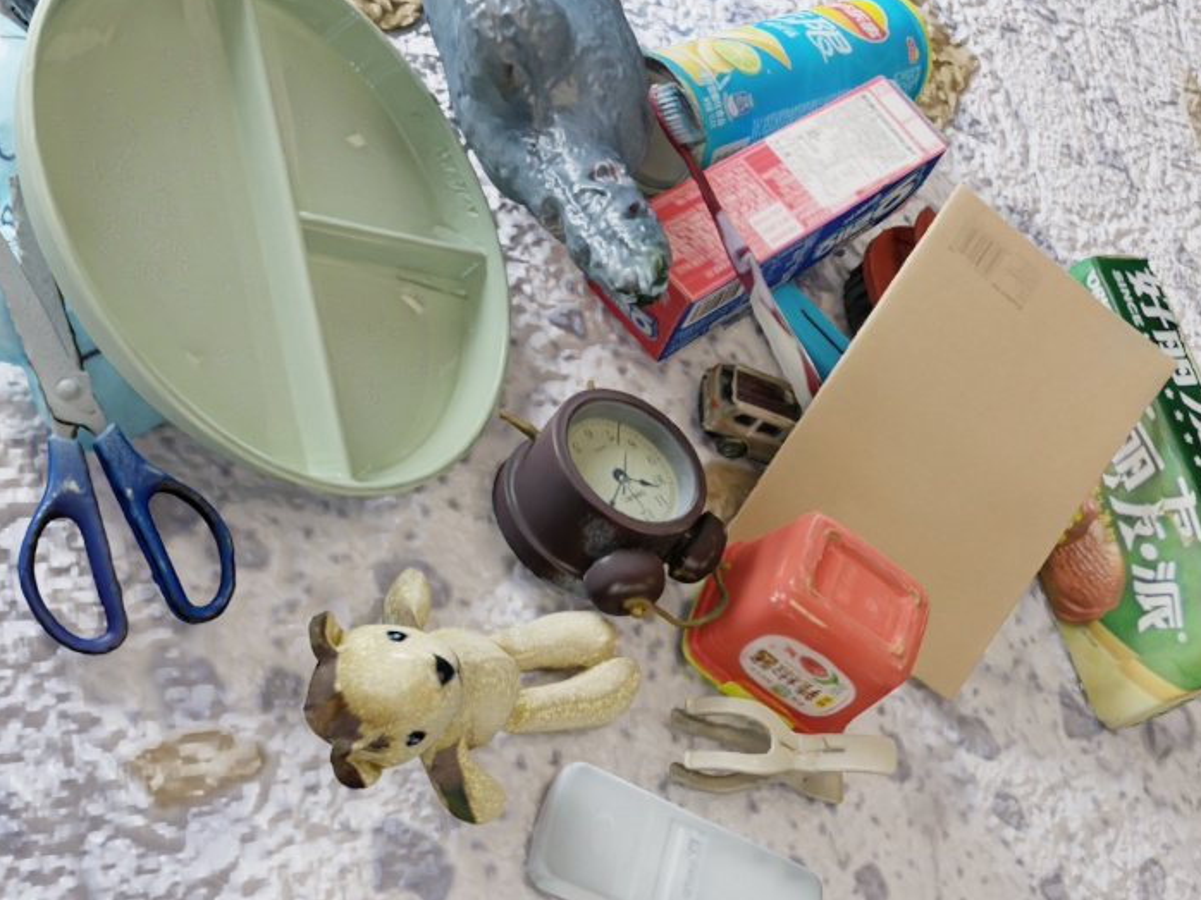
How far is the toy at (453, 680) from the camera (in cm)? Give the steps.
Opposite edges: (306, 691), (637, 691)
Actual span ≈ 12.8 cm
Span in pixels = 637 − 306 = 331 px
Focal length ≈ 1580 px
Depth = focal length × actual span / span in pixels = 1580 × 12.8 / 331 = 61.1 cm
